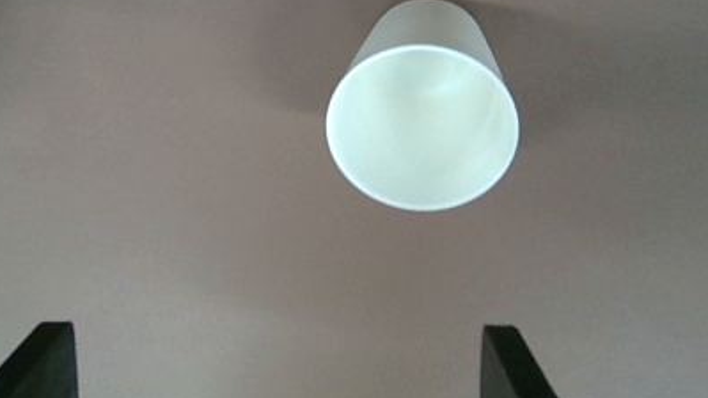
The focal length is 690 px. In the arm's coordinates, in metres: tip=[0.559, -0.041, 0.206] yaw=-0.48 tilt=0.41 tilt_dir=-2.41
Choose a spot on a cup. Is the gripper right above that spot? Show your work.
Cup: at (396, 148)
Going straight down, the gripper lands at: (345, 102)
Offset right in the image ≈ 0.021 m
Offset up in the image ≈ -0.032 m
Image right, in the arm's axes = (cos(yaw), sin(yaw)) = (cos(-0.48), sin(-0.48)) = (0.887, -0.462)
Image up, in the arm's axes = (-sin(yaw), cos(yaw)) = (0.462, 0.887)
Move = offset right · image right + offset up · image up = 0.021 · (0.887, -0.462) + (-0.032) · (0.462, 0.887) = (0.004, -0.038) m
Target = tip + move = (0.559, -0.041) + (0.004, -0.038) = (0.563, -0.079) m
Distance to move = √(0.004² + (-0.038)²) = 0.038 m
Lined up (within 0.02 m)? 0.038 ≥ 0.02, so no
